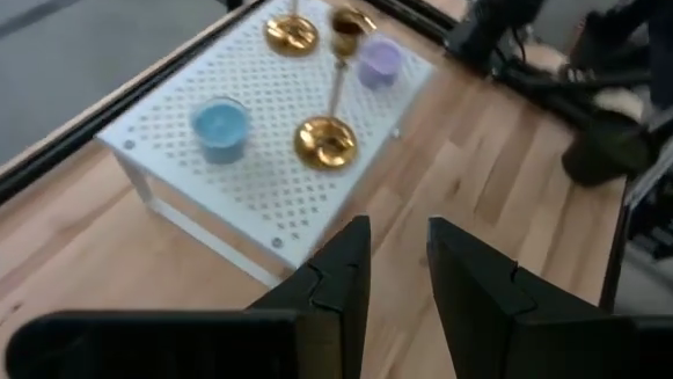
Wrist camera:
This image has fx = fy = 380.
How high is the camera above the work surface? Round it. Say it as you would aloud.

Forty-nine centimetres.

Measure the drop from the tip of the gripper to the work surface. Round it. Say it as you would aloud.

Thirty-nine centimetres.

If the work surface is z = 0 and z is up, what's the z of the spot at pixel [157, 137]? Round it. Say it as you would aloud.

Fifteen centimetres.

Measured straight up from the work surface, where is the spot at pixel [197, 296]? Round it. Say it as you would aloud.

Zero centimetres.

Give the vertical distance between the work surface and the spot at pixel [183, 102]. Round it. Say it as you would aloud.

Fifteen centimetres.

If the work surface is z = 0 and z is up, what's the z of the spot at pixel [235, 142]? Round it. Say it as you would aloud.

Nineteen centimetres.

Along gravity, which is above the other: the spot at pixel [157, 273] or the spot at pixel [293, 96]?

The spot at pixel [293, 96].

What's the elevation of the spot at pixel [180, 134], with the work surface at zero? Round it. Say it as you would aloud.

Fifteen centimetres.

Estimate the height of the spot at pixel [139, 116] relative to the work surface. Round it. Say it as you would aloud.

Fifteen centimetres.

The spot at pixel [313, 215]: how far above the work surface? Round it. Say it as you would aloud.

Sixteen centimetres.

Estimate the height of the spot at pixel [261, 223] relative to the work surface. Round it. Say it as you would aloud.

Sixteen centimetres.

